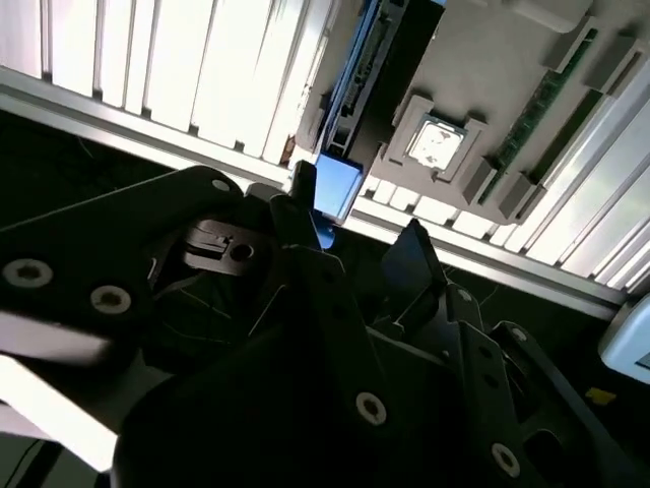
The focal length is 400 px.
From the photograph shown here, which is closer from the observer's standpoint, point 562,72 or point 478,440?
point 478,440

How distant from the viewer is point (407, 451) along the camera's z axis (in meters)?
0.068

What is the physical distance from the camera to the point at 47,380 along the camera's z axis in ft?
0.201

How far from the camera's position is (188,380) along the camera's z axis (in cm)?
6.5

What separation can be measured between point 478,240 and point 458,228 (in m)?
0.025

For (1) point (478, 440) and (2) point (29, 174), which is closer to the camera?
(1) point (478, 440)

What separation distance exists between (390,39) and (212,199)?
99 millimetres

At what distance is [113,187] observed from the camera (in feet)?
4.163

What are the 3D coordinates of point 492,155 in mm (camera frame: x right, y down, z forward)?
(136, -70, 323)

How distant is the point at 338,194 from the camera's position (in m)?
0.182

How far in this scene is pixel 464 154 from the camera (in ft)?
1.032

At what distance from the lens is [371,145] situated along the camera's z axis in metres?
0.173

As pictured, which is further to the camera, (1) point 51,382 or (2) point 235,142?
(2) point 235,142

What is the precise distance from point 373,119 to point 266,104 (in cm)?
17.5

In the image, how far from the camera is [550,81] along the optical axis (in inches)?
10.99

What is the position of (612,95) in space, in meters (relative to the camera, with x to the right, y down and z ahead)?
(0.199, -0.101, 0.274)

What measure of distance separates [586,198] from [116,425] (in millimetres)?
393
